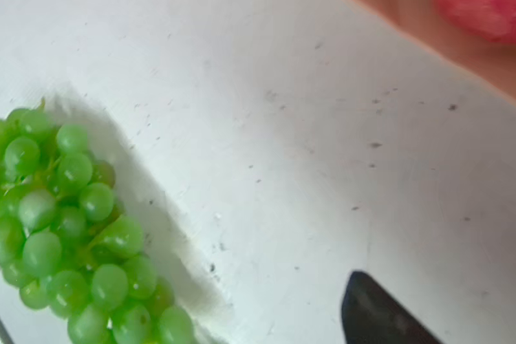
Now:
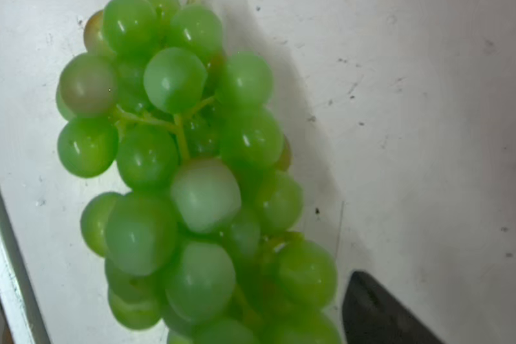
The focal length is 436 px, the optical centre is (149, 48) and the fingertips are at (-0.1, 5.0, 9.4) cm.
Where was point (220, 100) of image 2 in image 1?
[61, 157]
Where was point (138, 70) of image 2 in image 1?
[7, 158]
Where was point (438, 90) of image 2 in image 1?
[190, 100]
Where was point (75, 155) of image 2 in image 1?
out of view
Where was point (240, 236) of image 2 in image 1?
[71, 226]
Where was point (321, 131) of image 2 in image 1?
[138, 152]
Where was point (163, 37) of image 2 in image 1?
[15, 135]
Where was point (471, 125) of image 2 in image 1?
[214, 112]
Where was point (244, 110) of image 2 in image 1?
[67, 157]
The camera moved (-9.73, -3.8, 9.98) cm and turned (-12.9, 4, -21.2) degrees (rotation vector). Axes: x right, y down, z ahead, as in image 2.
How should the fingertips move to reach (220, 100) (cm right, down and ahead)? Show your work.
Match in image 1: (61, 157)
Lens distortion: small
Corrected for the turn = (61, 157) rotated by (12.9, -4, 21.2) degrees = (16, 16)
Parallax in x = 16 - 220 = -204 px
Pixels from centre = 16 - 149 = -133 px
Depth = (focal length * move right - pixels from centre * move ahead) / parallax = (436 * (-9.73) - (-133) * 9.98) / (-204) = (-4242.28 - (-1327.34)) / (-204) = -2914.94 / (-204) = 14.3 cm
Right of the camera = (x - centre x) * depth / focal length = (220 - 149) * 14.3 / 436 = 2.3 cm
Down from the camera = (y - centre y) * depth / focal length = (100 - 48) * 14.3 / 436 = 1.7 cm
Offset = (right, down, depth) - fingertips = (2.3, 1.7, 14.3) - (-0.1, 5.0, 9.4) = (2.4, -3.3, 4.9) cm
Would the fingertips close on that exact spot? no
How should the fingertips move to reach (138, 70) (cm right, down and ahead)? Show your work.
Match in image 1: (7, 158)
Lens distortion: small
Corrected for the turn = (7, 158) rotated by (12.9, -4, 21.2) degrees = (-37, -3)
Parallax in x = -37 - 138 = -175 px
Pixels from centre = -37 - 149 = -186 px
Depth = (focal length * move right - pixels from centre * move ahead) / parallax = (436 * (-9.73) - (-186) * 9.98) / (-175) = (-4242.28 - (-1856.28)) / (-175) = -2386 / (-175) = 13.6 cm
Right of the camera = (x - centre x) * depth / focal length = (138 - 149) * 13.6 / 436 = -0.3 cm
Down from the camera = (y - centre y) * depth / focal length = (70 - 48) * 13.6 / 436 = 0.7 cm
Offset = (right, down, depth) - fingertips = (-0.3, 0.7, 13.6) - (-0.1, 5.0, 9.4) = (-0.2, -4.3, 4.2) cm
Would the fingertips close on that exact spot? no
